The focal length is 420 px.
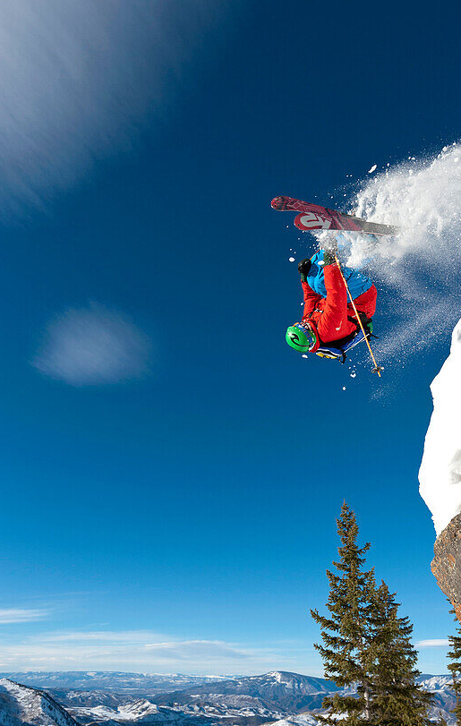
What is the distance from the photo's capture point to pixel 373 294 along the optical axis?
29.5 ft

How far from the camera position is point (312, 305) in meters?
9.20

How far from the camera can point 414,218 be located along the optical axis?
8511mm

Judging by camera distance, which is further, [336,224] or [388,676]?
[388,676]

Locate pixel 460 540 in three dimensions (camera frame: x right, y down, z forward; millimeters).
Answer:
(3090, 2367, 5136)

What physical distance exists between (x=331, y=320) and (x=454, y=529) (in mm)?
4896

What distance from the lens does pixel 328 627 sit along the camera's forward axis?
1291cm

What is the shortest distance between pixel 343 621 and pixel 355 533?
2950 mm

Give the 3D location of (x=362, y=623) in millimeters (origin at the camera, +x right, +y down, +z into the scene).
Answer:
(4341, 8545, 12516)

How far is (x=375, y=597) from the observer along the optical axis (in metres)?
12.9

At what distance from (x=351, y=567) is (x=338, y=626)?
1941 millimetres

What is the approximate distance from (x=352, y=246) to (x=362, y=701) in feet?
43.3

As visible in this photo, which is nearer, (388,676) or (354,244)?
(354,244)

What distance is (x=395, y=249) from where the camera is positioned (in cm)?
895

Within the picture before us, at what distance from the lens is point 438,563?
584 cm

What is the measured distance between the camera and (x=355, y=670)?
1175 cm

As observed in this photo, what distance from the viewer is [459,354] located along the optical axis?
5.92 meters

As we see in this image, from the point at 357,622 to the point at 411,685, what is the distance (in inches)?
92.8

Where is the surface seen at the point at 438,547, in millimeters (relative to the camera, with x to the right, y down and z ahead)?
(3149, 2781, 5809)

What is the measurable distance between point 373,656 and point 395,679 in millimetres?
1178
